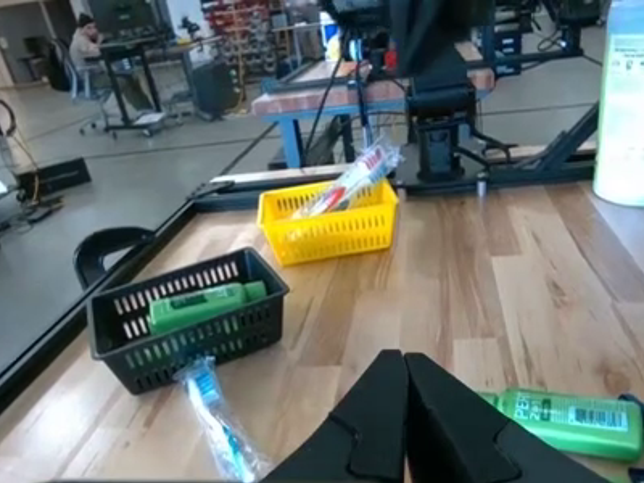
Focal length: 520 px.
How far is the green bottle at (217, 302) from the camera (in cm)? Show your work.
Physical size: about 9.9 cm
Edge pixels: (150, 319), (266, 290)
Apparent size = sqrt((266 - 150)^2 + (319 - 290)^2) = 120 px
Depth = focal length * physical size / apparent size = 520 * 9.9 / 120 = 42.9 cm
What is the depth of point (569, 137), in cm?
67.4
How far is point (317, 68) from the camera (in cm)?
210.8
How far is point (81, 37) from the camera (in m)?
4.71
